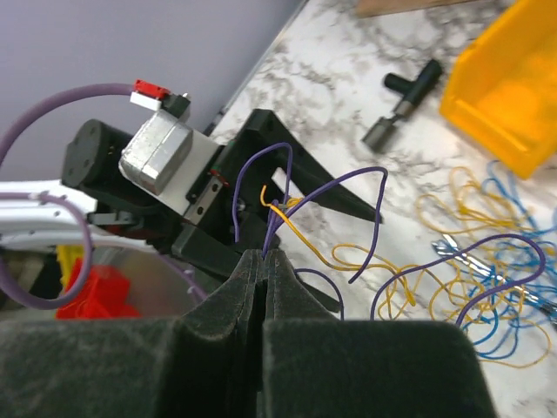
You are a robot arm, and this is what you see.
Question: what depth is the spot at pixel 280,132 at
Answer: 249 mm

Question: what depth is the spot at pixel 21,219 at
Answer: 352 mm

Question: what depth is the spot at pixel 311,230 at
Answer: 484 mm

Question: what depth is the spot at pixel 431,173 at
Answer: 401 mm

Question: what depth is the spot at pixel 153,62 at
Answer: 599 mm

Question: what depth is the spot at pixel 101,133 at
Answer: 251 mm

